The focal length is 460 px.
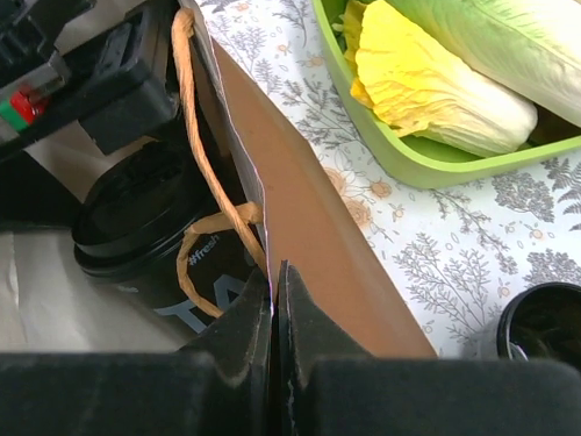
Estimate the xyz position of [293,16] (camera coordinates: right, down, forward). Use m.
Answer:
(0.003, -0.239, 0.540)

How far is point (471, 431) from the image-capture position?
0.031m

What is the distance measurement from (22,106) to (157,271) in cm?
11.2

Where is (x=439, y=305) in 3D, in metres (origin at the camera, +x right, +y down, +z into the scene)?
(0.132, 0.077, 0.405)

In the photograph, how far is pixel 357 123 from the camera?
45.0 cm

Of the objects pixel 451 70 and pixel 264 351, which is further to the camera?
pixel 451 70

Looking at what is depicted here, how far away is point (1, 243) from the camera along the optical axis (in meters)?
0.205

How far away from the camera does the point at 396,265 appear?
16.44 inches

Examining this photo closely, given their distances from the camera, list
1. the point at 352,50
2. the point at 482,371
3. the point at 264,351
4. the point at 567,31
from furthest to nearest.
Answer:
1. the point at 352,50
2. the point at 567,31
3. the point at 264,351
4. the point at 482,371

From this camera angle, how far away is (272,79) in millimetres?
497

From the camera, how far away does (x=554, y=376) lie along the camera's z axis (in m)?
0.034

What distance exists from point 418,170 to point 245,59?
0.240 m

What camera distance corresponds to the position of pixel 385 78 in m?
0.356

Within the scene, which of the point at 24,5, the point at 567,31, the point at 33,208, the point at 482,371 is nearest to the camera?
the point at 482,371

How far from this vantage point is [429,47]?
0.376 m

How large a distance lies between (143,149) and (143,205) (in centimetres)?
4.2

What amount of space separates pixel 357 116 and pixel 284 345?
0.372 metres

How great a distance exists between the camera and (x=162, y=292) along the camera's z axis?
218 millimetres

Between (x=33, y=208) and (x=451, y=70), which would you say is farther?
(x=451, y=70)

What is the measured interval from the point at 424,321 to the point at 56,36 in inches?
13.97

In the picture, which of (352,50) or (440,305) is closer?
(440,305)

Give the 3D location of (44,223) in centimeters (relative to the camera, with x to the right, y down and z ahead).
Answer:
(-11.6, 0.3, 21.1)
